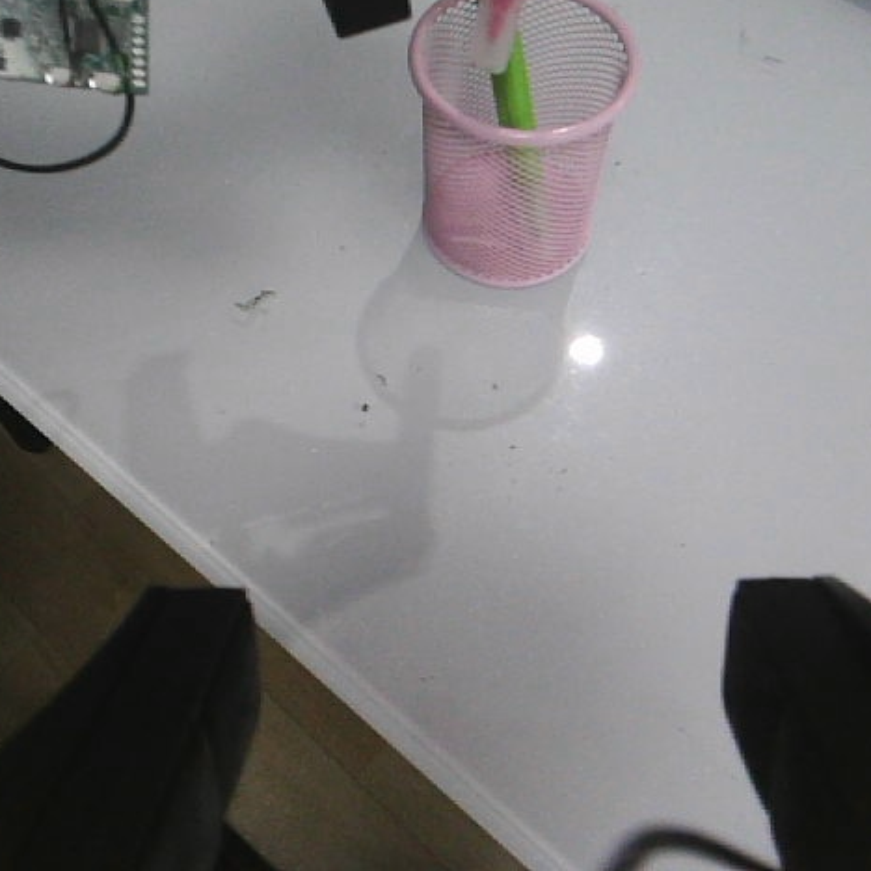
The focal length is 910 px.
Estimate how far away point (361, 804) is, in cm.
106.7
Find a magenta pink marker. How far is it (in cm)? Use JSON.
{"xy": [488, 43], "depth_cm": 33.2}
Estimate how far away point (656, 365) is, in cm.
40.7
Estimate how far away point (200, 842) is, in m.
0.086
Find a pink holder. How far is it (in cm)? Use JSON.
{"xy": [509, 192], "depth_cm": 36.9}
